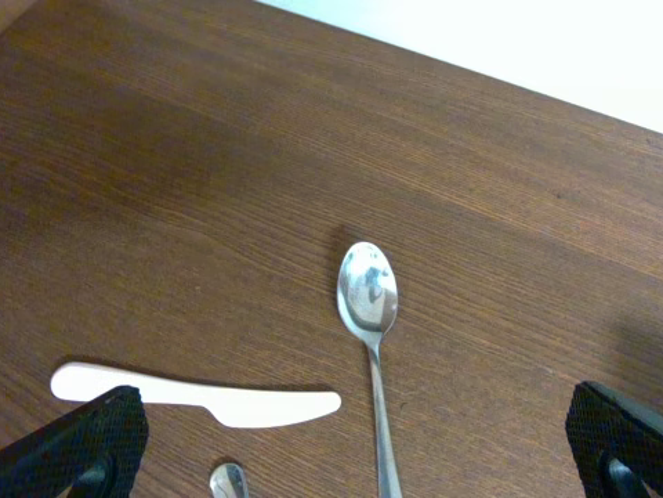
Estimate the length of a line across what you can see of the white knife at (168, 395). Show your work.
True size ≈ 17.3 cm
Edge pixels: (51, 382), (328, 414)
Size in the image = √((328 − 51)² + (414 − 382)²) = 279 px
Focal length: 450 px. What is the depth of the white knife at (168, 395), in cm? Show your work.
Depth = focal length × true size ÷ size in the image = 450 × 17.3 ÷ 279 = 27.9 cm
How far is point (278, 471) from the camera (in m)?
0.26
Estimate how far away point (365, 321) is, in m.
0.30
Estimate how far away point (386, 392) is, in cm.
28.7
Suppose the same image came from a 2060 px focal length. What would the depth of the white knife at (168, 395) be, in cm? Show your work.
Depth = focal length × true size ÷ size in the image = 2060 × 17.3 ÷ 279 = 127.7 cm
